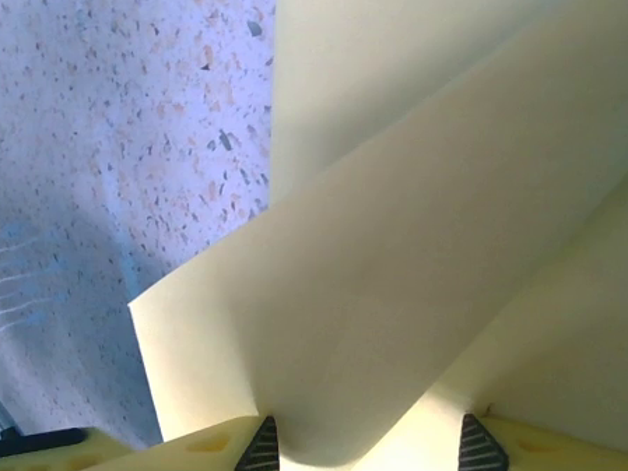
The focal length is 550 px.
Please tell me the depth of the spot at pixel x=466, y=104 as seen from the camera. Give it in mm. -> The spot at pixel x=466, y=104 sits about 66mm away.
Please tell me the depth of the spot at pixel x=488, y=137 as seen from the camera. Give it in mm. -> The spot at pixel x=488, y=137 sits about 65mm away.
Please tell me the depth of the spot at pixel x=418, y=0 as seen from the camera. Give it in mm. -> The spot at pixel x=418, y=0 sits about 76mm away.
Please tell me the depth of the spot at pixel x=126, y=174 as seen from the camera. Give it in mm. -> The spot at pixel x=126, y=174 sits about 166mm away.
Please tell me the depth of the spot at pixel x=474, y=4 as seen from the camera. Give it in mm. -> The spot at pixel x=474, y=4 sits about 70mm away.
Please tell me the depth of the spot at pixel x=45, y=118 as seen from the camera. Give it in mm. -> The spot at pixel x=45, y=118 sits about 206mm away.
